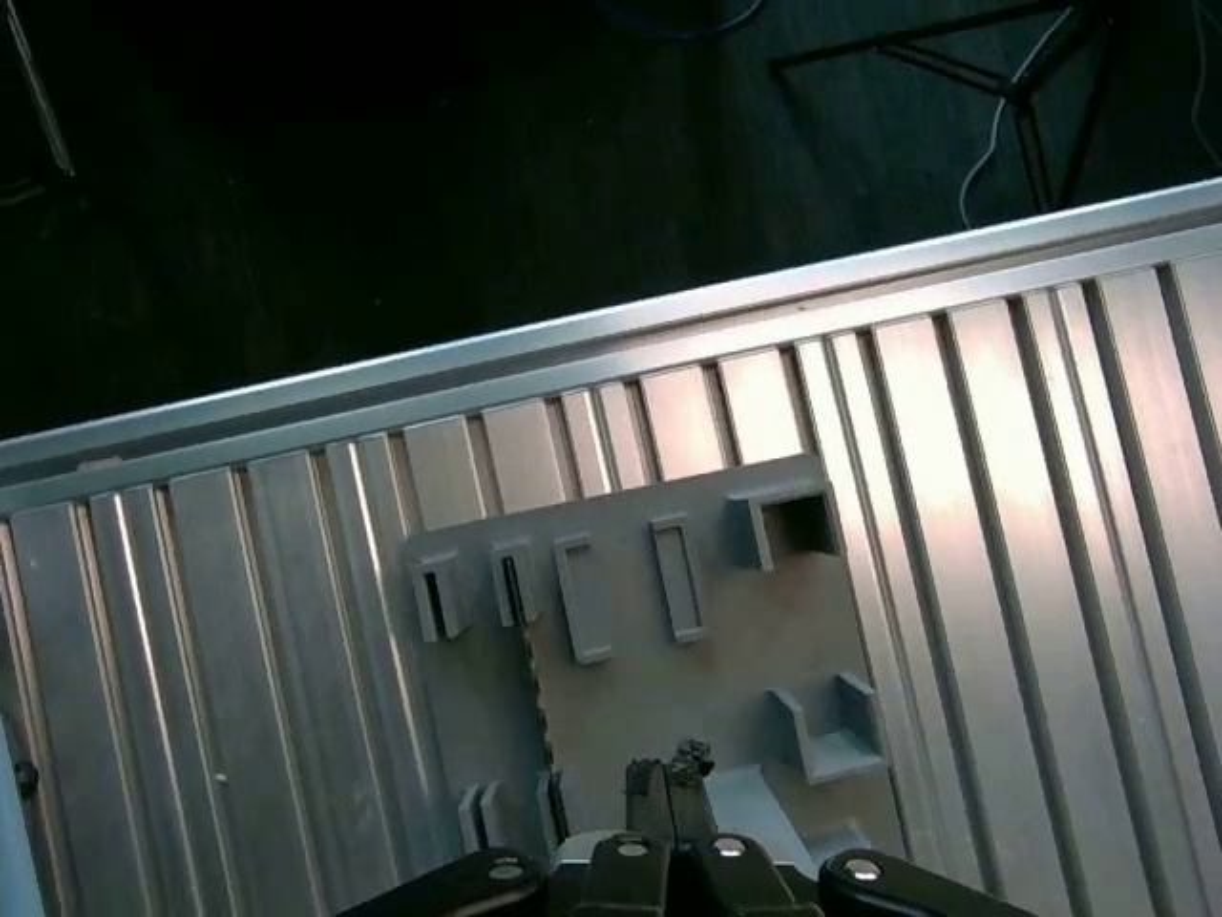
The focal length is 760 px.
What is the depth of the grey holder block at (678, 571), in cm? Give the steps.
Real span ~ 5.9 cm
Edges: (667, 516), (693, 641)
Span in the image = sqrt((693 - 667)**2 + (641 - 516)**2) = 128 px
Distance from the camera = focal length * real span / span in the image = 760 * 5.9 / 128 = 35.0 cm
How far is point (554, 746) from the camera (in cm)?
36.0
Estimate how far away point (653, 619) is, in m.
0.362
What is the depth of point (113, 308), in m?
1.132
